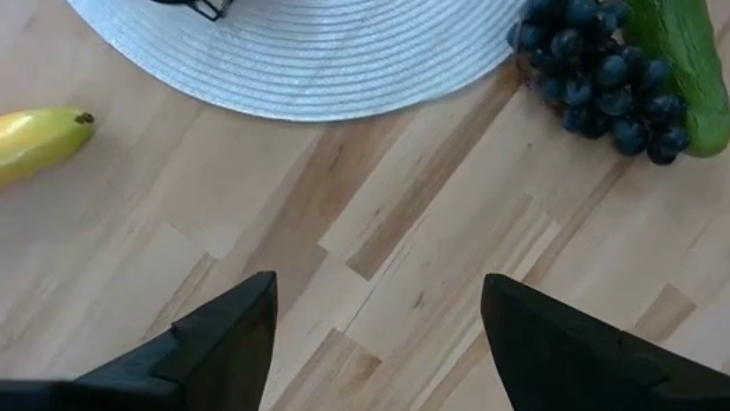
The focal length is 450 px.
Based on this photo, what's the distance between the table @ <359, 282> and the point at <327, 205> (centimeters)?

roughly 5.7 cm

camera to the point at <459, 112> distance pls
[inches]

That's 11.9 in.

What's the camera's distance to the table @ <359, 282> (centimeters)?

That's 30.6 cm.

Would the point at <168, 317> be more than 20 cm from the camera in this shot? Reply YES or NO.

YES

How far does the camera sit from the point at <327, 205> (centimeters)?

It's about 29.8 cm away.

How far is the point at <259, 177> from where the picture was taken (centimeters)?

The depth is 29.0 cm.

